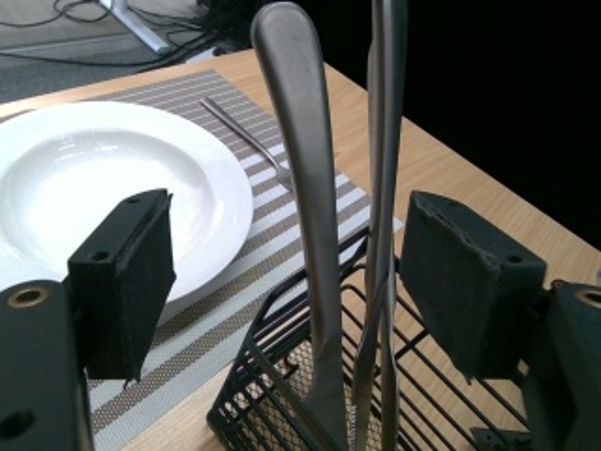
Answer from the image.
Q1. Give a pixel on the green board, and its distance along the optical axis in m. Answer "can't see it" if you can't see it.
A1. can't see it

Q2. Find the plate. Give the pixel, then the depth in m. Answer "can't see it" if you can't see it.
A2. column 89, row 185, 0.31 m

